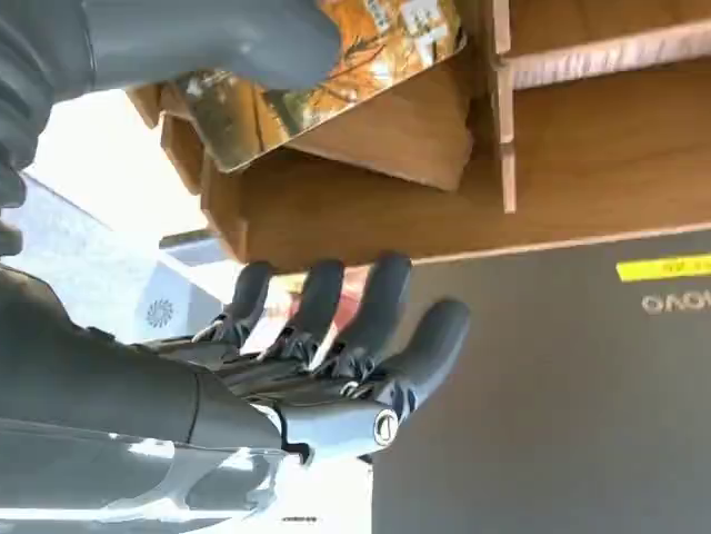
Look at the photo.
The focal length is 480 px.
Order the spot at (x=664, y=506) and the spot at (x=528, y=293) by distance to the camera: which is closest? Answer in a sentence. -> Measured from the camera, the closer of the spot at (x=664, y=506) and the spot at (x=528, y=293) is the spot at (x=664, y=506).
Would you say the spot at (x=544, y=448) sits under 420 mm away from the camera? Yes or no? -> Yes.
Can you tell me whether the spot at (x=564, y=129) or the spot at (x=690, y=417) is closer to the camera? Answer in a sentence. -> Between the spot at (x=564, y=129) and the spot at (x=690, y=417), the one that comes first in depth is the spot at (x=564, y=129).
